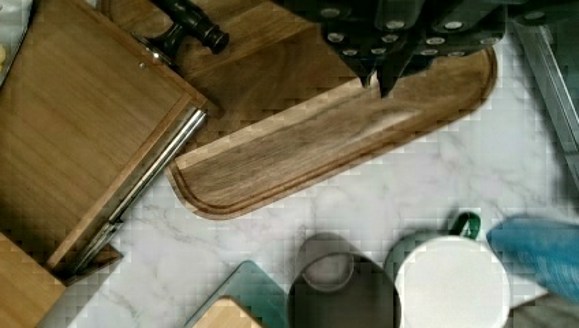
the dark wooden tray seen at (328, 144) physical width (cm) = 9.1
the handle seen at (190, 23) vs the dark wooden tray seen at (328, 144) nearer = handle
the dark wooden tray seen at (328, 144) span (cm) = 39.7
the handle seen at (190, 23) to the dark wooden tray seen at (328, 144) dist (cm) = 19.5
